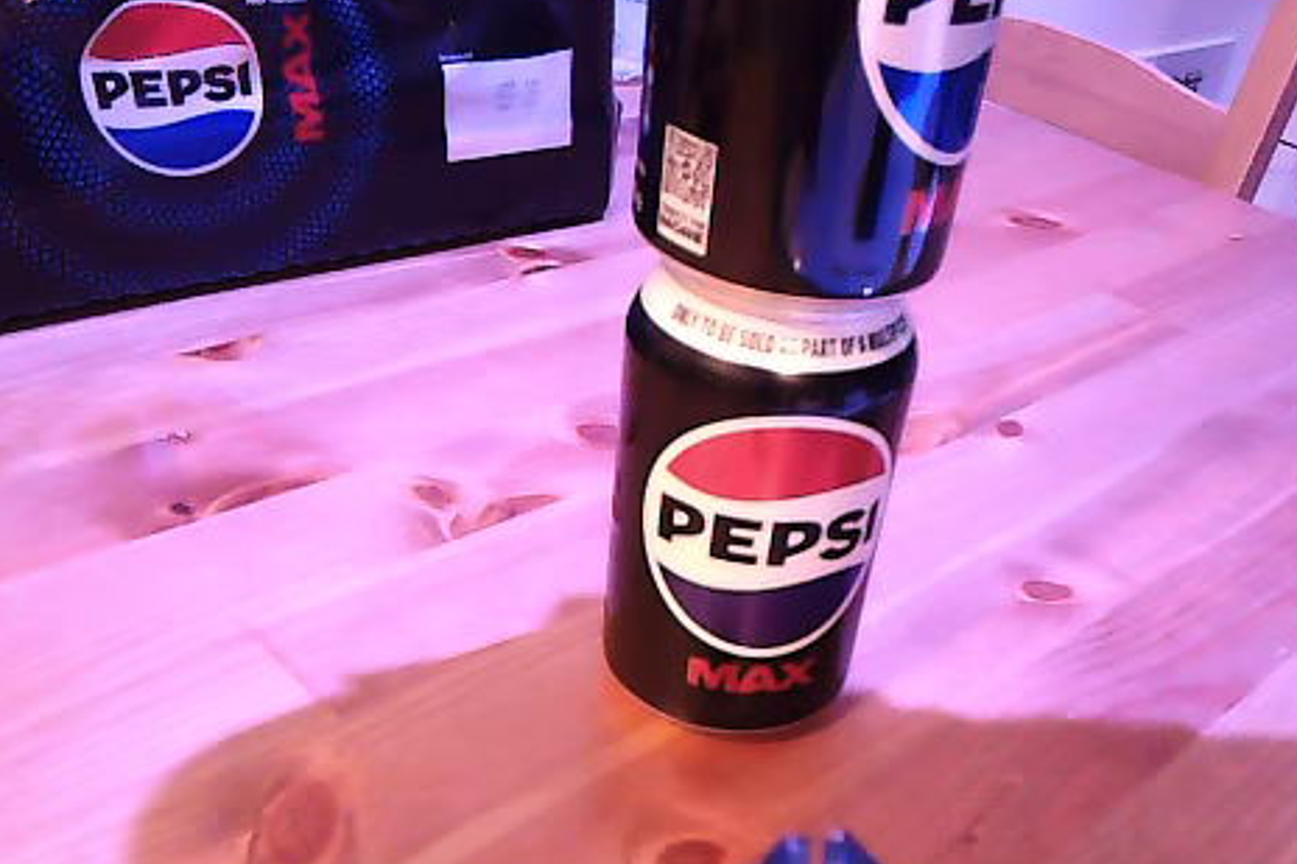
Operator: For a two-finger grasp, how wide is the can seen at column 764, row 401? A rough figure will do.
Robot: 59 mm
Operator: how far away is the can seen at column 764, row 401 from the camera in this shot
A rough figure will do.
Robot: 249 mm
